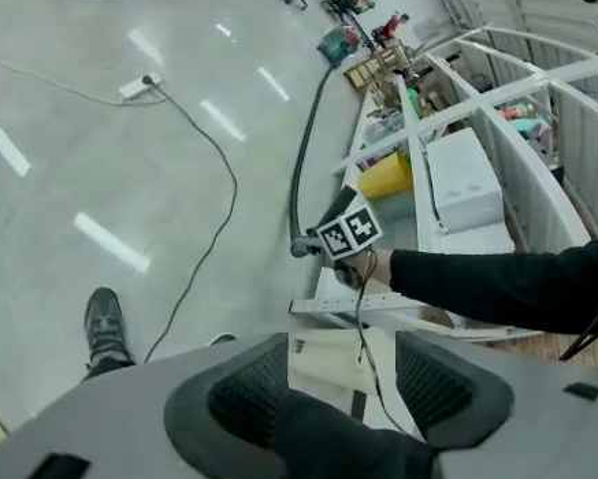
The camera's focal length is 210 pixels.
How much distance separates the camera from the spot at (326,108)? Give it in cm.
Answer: About 155.8 centimetres.
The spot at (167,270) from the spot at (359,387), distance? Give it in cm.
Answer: They're about 69.8 centimetres apart.
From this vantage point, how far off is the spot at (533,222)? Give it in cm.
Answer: Roughly 59.4 centimetres.
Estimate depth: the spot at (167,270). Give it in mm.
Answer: Around 606 millimetres.
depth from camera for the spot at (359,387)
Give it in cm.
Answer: Roughly 57.5 centimetres.
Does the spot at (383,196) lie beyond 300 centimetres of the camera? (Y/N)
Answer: N.
